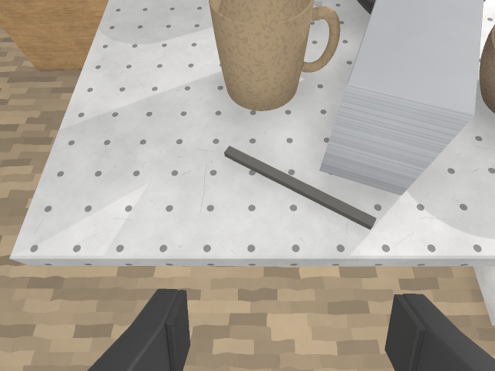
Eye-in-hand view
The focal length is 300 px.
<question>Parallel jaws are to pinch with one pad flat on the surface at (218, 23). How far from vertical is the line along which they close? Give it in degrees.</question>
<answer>89 deg</answer>
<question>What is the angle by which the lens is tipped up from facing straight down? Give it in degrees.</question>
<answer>29 deg</answer>
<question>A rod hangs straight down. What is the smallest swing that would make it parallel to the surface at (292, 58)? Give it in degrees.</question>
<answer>2 deg</answer>
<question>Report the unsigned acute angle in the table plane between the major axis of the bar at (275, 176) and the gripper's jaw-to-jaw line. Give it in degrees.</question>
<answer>30 deg</answer>
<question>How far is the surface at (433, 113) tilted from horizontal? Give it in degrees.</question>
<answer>90 deg</answer>
